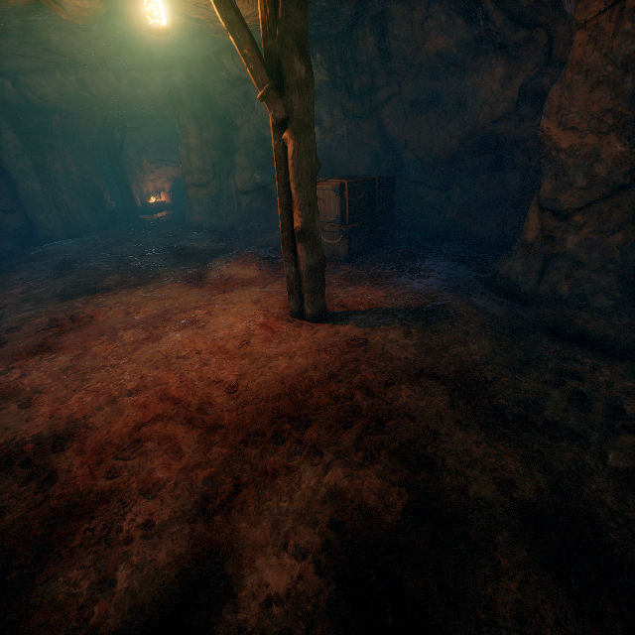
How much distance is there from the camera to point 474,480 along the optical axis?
2.21 metres

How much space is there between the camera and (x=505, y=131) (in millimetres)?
6930

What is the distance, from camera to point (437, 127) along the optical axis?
8.20 m

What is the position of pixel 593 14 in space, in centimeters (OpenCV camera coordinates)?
(339, -372, 390)

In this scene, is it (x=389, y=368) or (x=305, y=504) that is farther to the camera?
(x=389, y=368)

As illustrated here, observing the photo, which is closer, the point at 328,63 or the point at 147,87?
the point at 328,63

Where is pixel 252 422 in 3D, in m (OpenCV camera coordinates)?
(-0.60, 0.97, 2.95)

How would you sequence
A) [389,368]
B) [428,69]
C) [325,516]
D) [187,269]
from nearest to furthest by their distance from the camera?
1. [325,516]
2. [389,368]
3. [187,269]
4. [428,69]

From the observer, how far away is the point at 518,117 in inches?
257

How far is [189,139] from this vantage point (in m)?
11.1

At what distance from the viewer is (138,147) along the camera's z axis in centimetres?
1906

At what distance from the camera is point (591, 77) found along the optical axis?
4137 mm

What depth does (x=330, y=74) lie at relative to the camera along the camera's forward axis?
9055 millimetres

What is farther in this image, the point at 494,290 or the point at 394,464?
the point at 494,290

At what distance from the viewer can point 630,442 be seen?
251 cm

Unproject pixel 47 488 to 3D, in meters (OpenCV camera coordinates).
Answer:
(-2.11, 1.34, 2.48)

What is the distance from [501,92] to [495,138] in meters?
0.89

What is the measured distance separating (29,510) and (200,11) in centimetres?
750

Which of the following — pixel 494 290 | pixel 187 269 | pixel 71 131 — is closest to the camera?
pixel 494 290

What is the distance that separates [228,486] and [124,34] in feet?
34.4

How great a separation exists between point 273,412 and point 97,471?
148cm

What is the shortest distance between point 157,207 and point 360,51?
52.3ft

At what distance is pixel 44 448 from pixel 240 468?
6.15ft
